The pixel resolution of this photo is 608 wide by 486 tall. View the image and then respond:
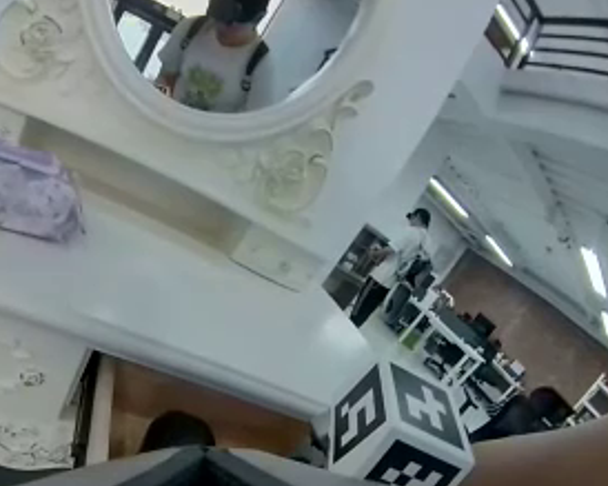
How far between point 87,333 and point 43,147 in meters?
0.42

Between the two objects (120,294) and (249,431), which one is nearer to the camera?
(120,294)

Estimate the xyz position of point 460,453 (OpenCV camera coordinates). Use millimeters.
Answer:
(96, 114, 173)

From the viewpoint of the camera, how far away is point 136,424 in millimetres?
302

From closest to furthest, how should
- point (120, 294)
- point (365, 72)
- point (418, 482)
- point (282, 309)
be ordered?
point (418, 482)
point (120, 294)
point (282, 309)
point (365, 72)

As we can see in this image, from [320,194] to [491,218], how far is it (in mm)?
4916

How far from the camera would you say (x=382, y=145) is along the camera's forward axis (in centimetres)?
76.1

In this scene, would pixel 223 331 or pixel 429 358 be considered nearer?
pixel 223 331

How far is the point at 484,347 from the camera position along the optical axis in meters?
5.03

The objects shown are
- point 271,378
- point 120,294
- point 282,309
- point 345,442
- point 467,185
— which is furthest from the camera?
point 467,185

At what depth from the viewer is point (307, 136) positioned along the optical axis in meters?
0.66

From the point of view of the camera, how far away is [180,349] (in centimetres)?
26.4

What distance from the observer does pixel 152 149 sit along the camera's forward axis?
540 mm

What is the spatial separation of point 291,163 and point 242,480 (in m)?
0.63

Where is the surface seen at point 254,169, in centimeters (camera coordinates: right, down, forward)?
(-9.0, -14.0, 63.7)

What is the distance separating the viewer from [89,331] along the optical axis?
21.8 cm

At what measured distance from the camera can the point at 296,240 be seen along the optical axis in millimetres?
588

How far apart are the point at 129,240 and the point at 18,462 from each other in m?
0.31

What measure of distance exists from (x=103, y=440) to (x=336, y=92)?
2.179 ft

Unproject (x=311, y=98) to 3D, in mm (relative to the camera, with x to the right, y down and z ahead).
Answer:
(23, -269, 631)

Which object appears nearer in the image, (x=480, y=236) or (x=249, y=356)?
(x=249, y=356)

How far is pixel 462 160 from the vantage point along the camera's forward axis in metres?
4.40

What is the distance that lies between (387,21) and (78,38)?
569 millimetres
